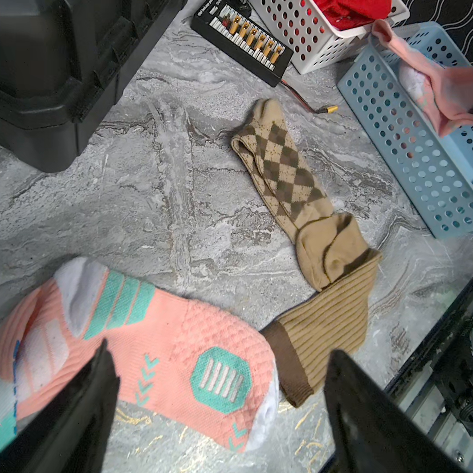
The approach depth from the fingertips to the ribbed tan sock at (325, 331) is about 158 millimetres.
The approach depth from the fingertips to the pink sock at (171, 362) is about 96 millimetres.
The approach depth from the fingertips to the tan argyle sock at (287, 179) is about 272 millimetres.
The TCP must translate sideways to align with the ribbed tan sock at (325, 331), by 107 millimetres right.
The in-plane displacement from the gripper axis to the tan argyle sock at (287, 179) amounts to 78 millimetres right and 55 millimetres down.
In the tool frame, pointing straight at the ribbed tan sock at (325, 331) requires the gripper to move down.
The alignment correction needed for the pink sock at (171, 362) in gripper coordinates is 41 millimetres left and 128 millimetres down.
